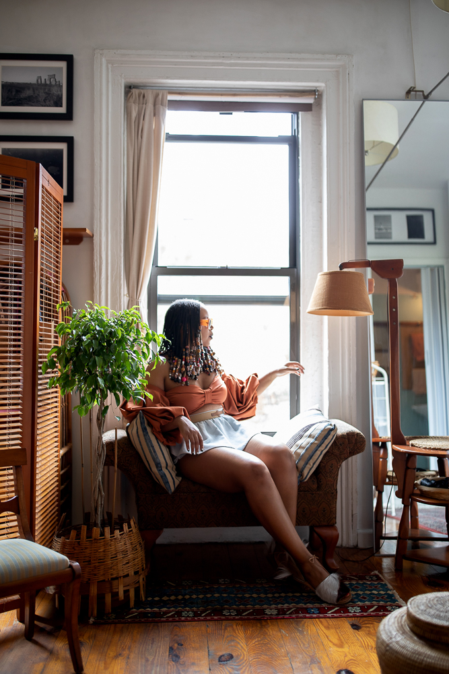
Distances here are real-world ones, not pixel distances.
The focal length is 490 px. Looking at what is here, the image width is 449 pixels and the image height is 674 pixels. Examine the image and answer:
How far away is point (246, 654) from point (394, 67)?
3.31 m

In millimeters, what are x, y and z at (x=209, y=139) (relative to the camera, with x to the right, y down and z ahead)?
(-98, -1312, 3234)

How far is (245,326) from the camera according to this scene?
10.6ft

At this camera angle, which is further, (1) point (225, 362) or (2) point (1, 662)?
(1) point (225, 362)

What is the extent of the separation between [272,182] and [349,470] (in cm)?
192

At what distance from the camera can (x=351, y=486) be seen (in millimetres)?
2904

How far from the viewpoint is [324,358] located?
308 centimetres

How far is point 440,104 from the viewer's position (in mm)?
3025

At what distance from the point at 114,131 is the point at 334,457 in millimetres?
2290

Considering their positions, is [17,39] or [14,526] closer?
[14,526]

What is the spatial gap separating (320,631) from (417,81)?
312 cm

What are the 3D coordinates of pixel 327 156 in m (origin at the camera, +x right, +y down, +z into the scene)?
(0.64, -1.13, 3.04)

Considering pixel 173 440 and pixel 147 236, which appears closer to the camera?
pixel 173 440

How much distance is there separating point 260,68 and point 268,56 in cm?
9

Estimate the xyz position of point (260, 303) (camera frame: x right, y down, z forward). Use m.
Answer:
(0.24, -0.22, 3.23)

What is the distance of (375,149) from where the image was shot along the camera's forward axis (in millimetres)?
2992

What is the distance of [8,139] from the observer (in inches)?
115

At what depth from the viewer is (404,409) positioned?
285 centimetres

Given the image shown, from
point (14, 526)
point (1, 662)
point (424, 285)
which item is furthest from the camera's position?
point (424, 285)

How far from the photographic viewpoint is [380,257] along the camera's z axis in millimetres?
2941

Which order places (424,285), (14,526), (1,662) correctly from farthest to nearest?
(424,285) → (14,526) → (1,662)

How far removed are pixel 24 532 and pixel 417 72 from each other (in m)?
3.37

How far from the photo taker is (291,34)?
3.05 metres
